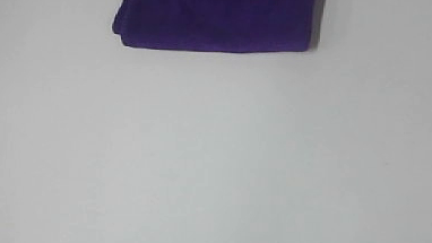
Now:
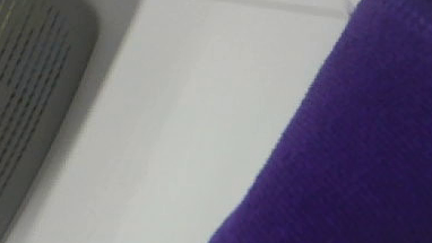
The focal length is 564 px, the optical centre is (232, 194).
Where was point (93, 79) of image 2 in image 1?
out of view
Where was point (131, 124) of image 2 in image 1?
out of view
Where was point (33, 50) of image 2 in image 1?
out of view
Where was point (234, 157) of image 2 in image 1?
out of view
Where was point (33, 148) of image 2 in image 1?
out of view
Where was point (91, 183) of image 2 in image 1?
out of view
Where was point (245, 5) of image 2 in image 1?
out of view
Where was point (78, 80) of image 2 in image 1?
out of view
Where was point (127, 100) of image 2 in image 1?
out of view
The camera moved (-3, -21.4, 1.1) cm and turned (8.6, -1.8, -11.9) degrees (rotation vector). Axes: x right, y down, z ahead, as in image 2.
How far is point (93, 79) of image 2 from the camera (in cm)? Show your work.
Match in image 1: out of view, so can't triangulate
Depth: about 62.5 cm
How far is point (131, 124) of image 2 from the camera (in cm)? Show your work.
Match in image 1: out of view, so can't triangulate
Depth: about 58.9 cm
